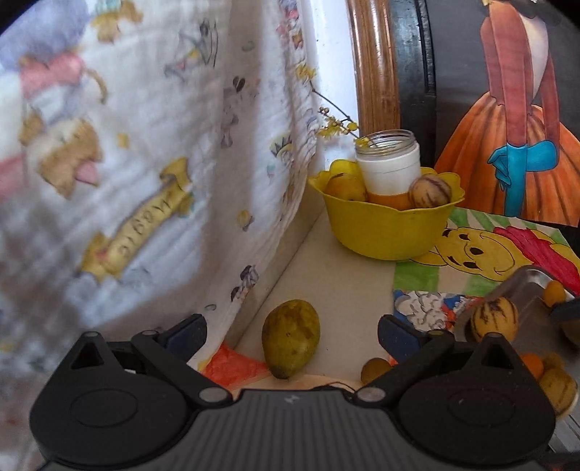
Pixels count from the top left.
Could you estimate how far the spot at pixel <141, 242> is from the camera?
99 millimeters.
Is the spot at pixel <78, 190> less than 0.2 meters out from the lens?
Yes.
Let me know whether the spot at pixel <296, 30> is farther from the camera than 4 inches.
Yes.
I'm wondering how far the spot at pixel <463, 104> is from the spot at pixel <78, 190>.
740 millimeters.
